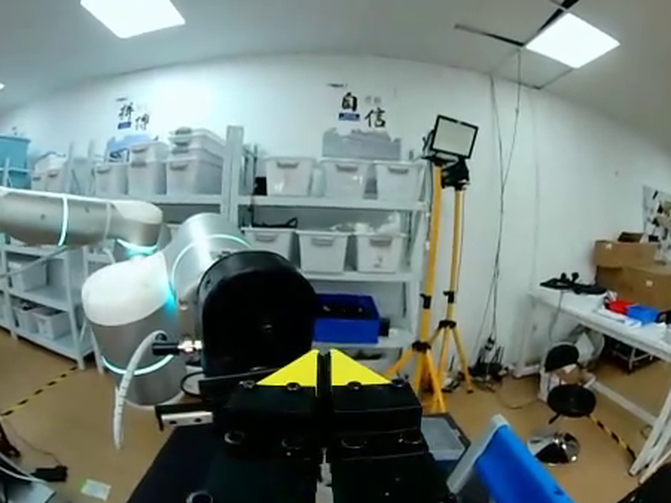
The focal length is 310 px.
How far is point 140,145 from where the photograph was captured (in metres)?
1.708

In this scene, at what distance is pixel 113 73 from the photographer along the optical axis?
2.109 metres

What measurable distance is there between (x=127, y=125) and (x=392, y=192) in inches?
92.27

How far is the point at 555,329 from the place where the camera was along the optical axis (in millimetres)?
2390

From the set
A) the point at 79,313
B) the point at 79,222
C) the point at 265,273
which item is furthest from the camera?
the point at 79,313

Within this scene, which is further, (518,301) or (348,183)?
(518,301)

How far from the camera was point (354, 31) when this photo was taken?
187.7cm

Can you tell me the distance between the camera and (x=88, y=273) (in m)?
1.760

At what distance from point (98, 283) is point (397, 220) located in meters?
1.503

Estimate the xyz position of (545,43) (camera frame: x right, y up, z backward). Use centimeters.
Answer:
(155.1, 148.2, -152.2)

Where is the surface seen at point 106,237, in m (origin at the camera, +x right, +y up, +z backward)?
(-0.460, 0.024, -0.509)

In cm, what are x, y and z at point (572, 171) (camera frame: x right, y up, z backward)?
(232.7, 74.7, -236.1)

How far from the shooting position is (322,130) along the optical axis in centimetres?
225.5

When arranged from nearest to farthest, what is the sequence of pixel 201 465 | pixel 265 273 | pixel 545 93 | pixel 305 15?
pixel 265 273 < pixel 201 465 < pixel 305 15 < pixel 545 93

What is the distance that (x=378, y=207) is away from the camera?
5.827 ft

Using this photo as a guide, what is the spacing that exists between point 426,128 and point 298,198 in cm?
126.2

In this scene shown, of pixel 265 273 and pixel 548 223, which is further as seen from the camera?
pixel 548 223

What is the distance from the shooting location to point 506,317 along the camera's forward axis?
8.013 feet

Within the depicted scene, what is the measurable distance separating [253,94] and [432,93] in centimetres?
145.0

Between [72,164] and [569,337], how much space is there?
181.12 inches

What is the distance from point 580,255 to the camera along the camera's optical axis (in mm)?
2430

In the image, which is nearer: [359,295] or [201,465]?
[201,465]

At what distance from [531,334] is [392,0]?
9.496 ft
